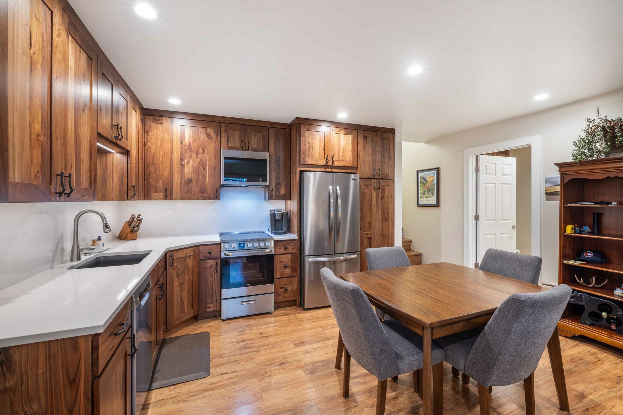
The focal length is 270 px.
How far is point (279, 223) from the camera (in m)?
3.627
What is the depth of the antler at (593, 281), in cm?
266.8
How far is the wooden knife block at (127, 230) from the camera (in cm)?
302.7
